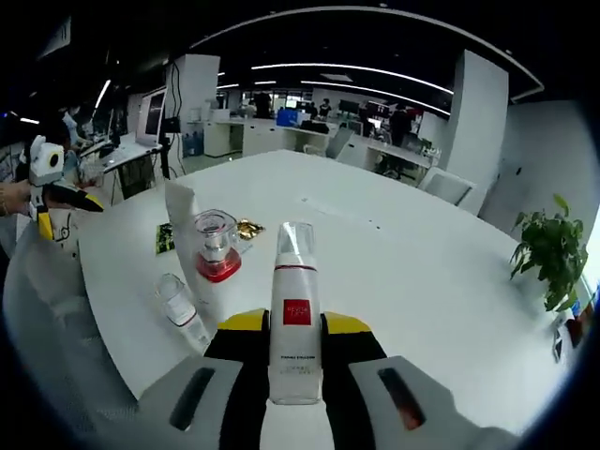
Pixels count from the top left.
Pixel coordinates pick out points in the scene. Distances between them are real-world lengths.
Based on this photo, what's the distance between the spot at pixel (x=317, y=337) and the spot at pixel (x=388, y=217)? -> 55.8 cm
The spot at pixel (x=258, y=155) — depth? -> 100.9 cm
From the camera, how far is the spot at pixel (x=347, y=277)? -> 34.4 cm
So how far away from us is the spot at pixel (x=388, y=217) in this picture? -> 57.1 cm
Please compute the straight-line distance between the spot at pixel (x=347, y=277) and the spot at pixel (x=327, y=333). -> 27.4 cm
